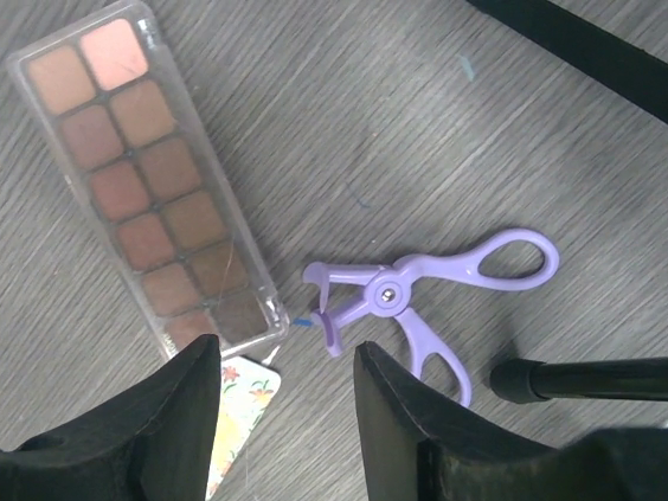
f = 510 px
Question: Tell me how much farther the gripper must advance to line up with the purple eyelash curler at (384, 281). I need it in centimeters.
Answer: 4.2 cm

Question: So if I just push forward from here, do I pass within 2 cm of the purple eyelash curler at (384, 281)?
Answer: nope

